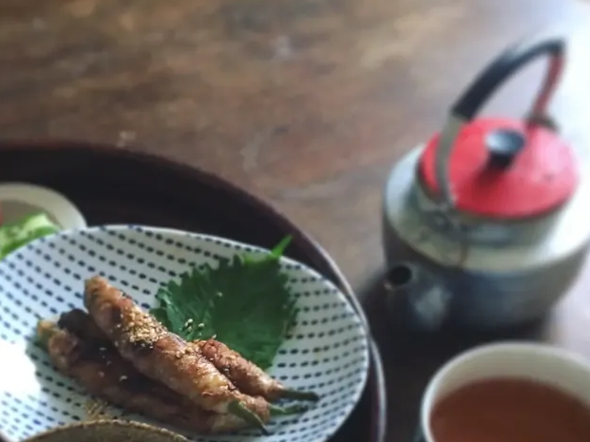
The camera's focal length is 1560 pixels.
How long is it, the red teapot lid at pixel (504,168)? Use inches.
2.8 in
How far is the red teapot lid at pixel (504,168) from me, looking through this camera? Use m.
0.691 m
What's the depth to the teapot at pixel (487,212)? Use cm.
68.7 cm
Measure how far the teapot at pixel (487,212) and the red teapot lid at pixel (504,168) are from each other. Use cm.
2.2 cm
